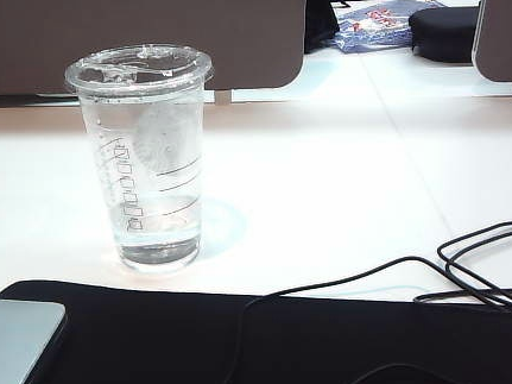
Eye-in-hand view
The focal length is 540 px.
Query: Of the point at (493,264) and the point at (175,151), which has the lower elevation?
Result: the point at (493,264)
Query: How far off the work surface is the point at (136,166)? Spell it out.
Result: nine centimetres
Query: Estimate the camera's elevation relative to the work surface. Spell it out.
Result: twenty-three centimetres
